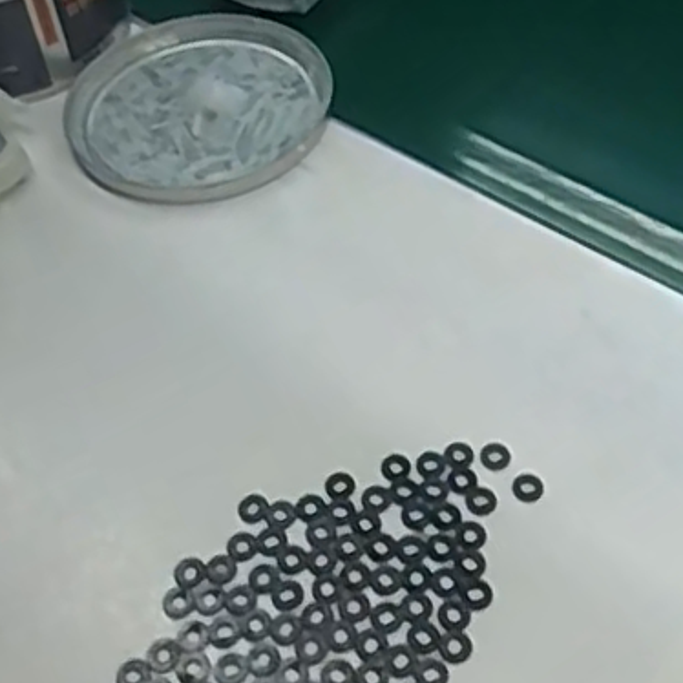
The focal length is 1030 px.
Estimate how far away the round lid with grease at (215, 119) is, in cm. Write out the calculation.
Edge pixels: (65, 106), (330, 106)
Actual span ≈ 13.5 cm
Apparent span = 330 - 65 = 265 px
Distance from the camera = focal length · actual span / apparent span = 1030 · 13.5 / 265 = 52.5 cm
